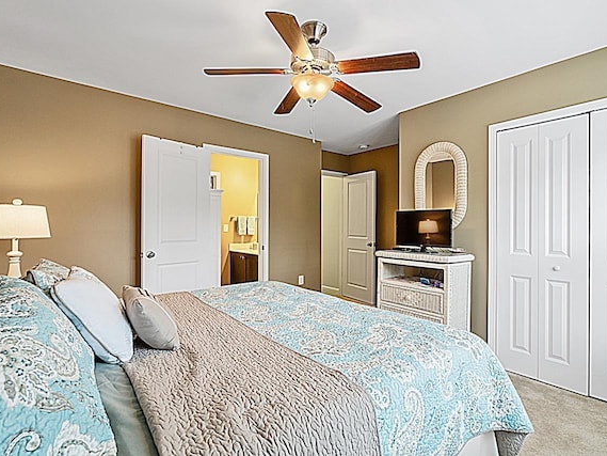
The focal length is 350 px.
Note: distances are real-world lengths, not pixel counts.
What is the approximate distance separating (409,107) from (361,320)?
2822 millimetres

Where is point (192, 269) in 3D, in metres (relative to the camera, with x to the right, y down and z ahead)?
(-1.21, 0.45, 3.83)

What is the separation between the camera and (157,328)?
1352 millimetres

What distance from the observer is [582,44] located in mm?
2429

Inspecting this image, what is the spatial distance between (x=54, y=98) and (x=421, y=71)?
3231 millimetres

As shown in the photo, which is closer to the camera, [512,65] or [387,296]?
[512,65]

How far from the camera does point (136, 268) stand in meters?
3.62

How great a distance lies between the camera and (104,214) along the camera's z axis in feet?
11.3

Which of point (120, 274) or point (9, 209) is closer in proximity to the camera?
point (9, 209)

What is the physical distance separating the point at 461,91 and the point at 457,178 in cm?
83

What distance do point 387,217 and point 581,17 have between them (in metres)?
3.70

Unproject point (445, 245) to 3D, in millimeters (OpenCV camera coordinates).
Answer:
(1349, 162, 3258)

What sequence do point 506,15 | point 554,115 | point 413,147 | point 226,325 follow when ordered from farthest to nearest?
point 413,147
point 554,115
point 506,15
point 226,325

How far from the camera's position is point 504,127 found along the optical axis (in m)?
3.02

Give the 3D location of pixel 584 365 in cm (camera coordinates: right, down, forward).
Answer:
(210, 103, 253)

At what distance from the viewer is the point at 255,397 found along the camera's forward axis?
100cm

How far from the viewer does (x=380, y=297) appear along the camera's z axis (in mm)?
3604

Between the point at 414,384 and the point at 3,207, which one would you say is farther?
the point at 3,207

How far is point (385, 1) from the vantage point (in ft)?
6.57

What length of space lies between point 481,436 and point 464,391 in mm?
297

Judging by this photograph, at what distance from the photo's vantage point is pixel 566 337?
2.63m

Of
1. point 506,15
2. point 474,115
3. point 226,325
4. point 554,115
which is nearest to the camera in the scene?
point 226,325

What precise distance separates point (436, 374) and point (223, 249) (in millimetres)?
5052
